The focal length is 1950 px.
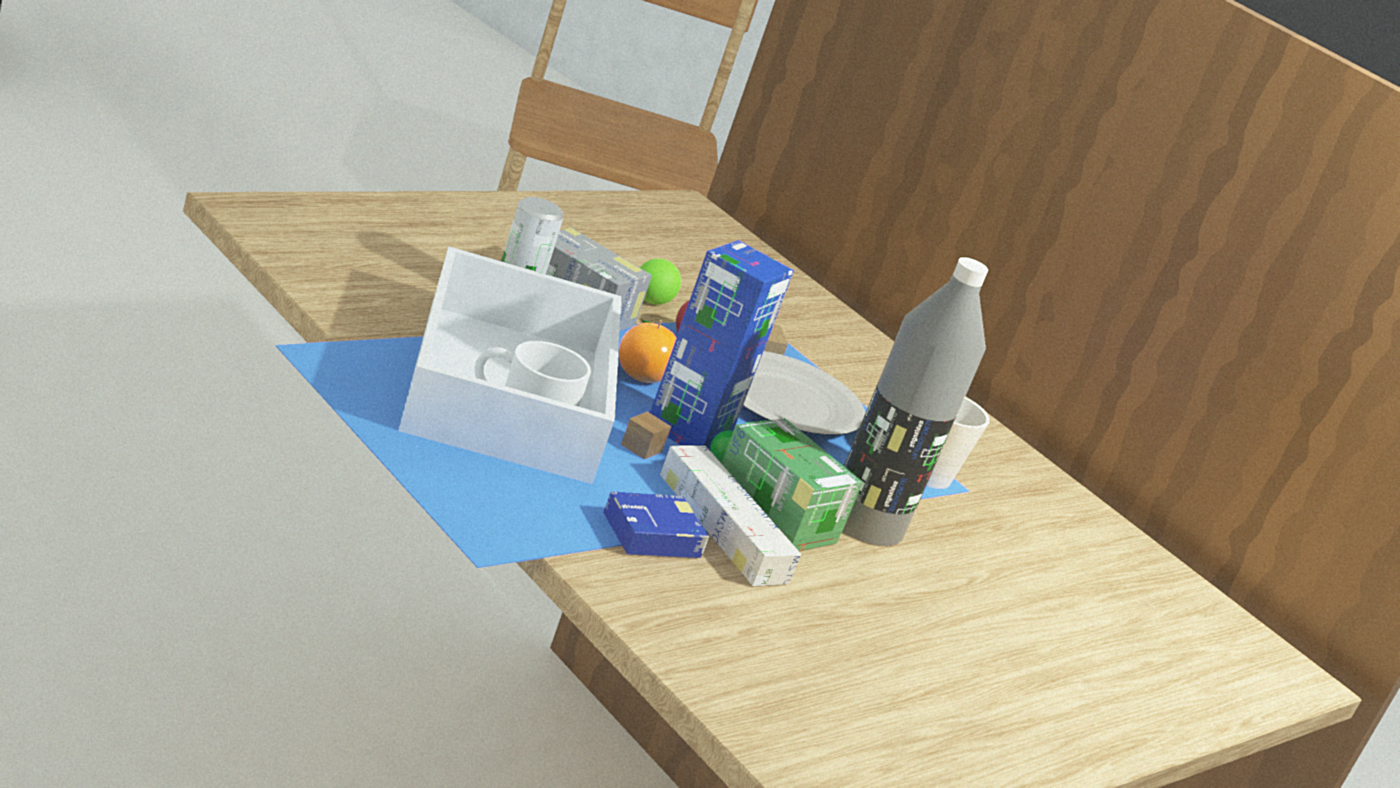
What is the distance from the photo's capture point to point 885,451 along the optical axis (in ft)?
6.54

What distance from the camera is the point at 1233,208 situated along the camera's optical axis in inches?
86.52

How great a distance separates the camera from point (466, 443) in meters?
1.94

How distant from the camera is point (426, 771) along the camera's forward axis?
9.259 ft

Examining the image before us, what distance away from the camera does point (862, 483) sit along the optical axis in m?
2.02

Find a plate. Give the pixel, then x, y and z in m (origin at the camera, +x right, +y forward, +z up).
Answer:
[803,396], at (0.121, 2.290, -0.003)

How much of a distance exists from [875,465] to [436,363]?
47.7cm

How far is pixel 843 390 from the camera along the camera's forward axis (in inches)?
91.08

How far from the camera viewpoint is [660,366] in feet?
7.10

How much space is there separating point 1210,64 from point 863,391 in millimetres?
554

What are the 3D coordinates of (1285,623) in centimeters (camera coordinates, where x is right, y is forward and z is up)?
(65.6, 218.7, -25.7)

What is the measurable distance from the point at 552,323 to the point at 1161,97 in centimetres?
75.0

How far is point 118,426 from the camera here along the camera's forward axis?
3.36 metres

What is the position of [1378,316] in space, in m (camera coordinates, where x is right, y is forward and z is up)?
(0.722, 2.078, 0.083)

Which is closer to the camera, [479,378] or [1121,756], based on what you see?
[1121,756]

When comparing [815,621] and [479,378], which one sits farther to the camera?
[479,378]

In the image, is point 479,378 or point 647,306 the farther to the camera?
point 647,306

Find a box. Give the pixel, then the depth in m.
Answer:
(792,481), 1.951 m

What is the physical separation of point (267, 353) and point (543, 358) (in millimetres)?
1839
